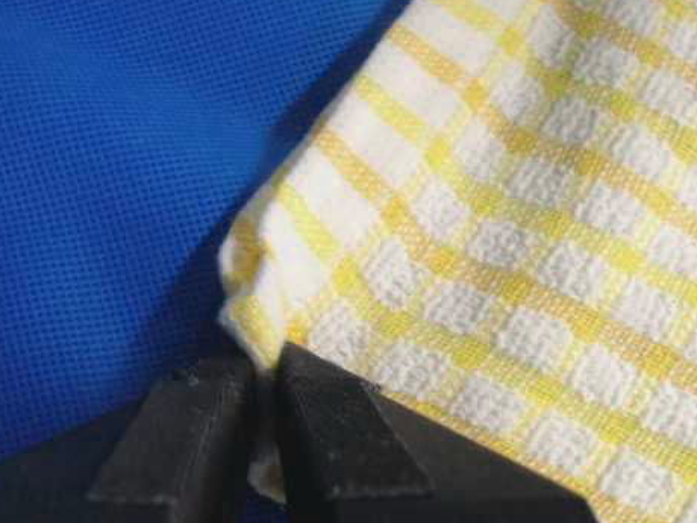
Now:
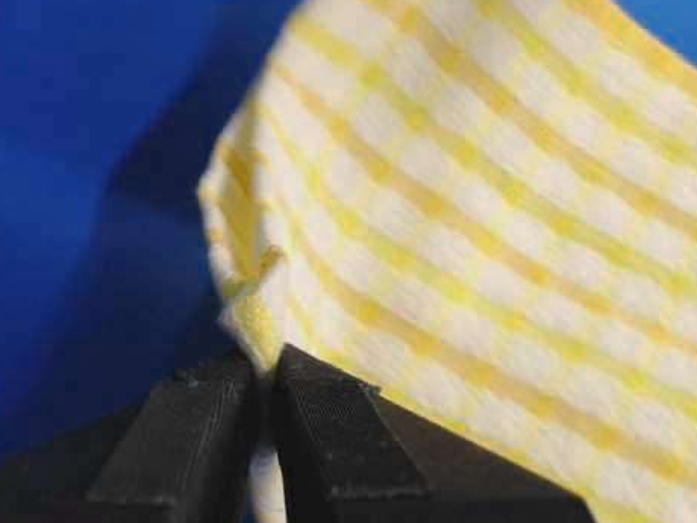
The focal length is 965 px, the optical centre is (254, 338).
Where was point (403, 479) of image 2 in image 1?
on the gripper
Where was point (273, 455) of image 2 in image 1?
moved
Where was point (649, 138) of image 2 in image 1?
out of view
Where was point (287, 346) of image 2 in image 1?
moved
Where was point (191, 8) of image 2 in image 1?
out of view
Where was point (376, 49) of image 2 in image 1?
out of view
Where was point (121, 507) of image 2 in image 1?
on the gripper
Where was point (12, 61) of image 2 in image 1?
out of view
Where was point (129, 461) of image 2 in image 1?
on the gripper
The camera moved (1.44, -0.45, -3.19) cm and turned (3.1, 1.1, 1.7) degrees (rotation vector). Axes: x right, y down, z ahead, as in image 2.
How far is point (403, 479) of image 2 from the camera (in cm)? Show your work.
In image 1: it moves with the camera, so can't triangulate
Estimated depth ≈ 9.9 cm
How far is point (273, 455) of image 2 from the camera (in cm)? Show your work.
In image 1: it moved, so can't triangulate
Estimated depth ≈ 15.9 cm
